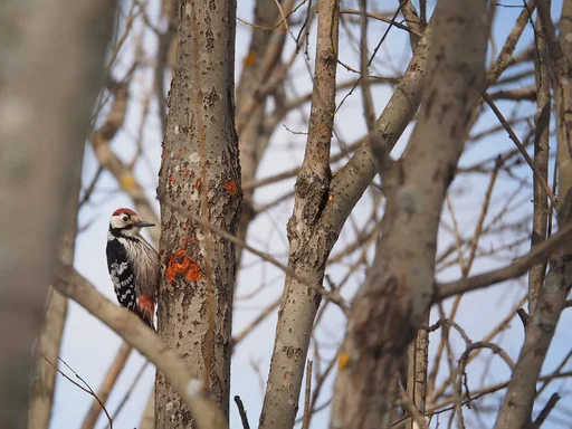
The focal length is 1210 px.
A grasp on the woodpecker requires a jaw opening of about 0.08 meters.
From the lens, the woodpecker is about 1.91 meters away.
